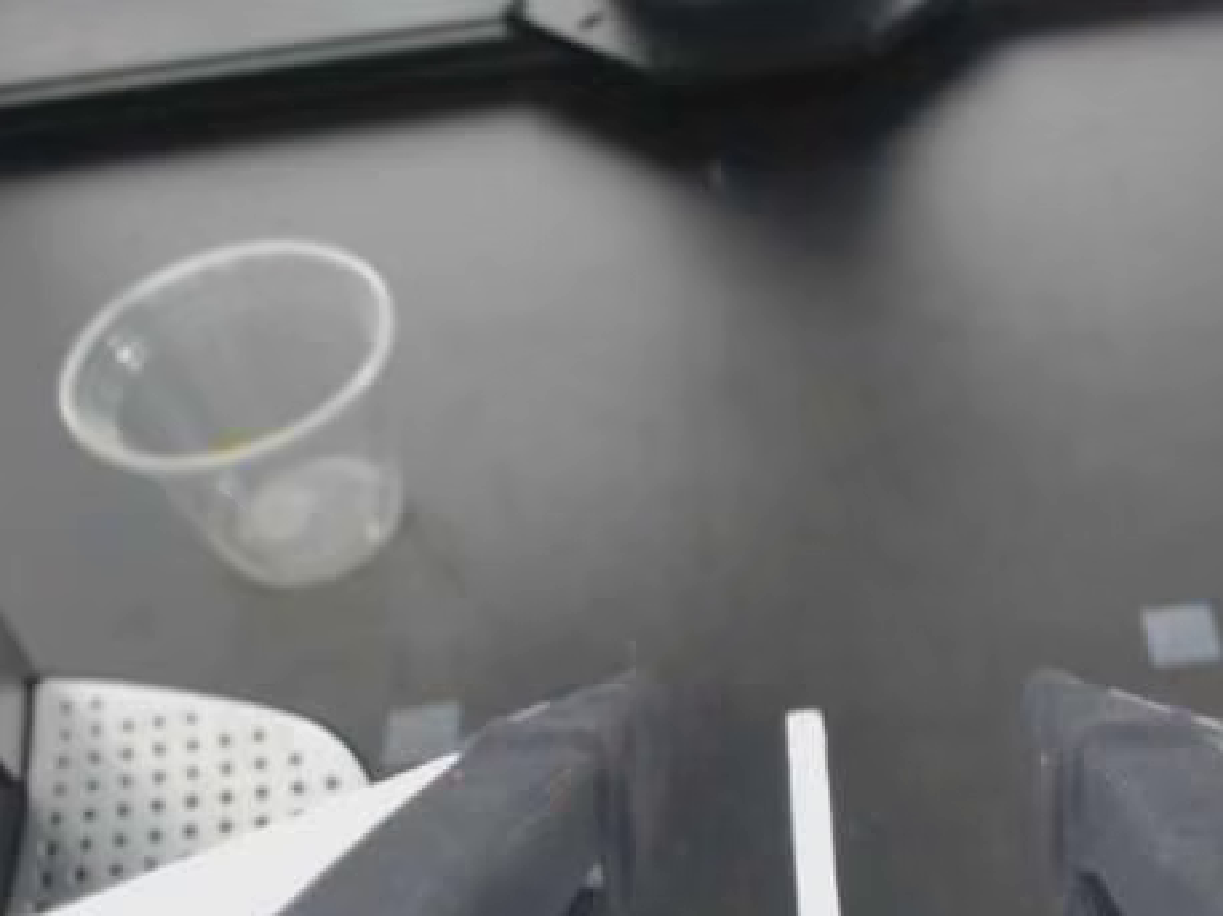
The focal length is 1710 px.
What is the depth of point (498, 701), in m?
0.470
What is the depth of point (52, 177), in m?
0.644
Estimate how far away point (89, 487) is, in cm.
53.8
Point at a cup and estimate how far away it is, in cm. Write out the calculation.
Position in the image: (222, 380)
Endpoints: (222, 248), (236, 566)
Size in pixels = sqrt((236 - 222)**2 + (566 - 248)**2) = 318 px
Real size ~ 9.3 cm
Depth = focal length * real size / size in pixels = 1710 * 9.3 / 318 = 50.0 cm
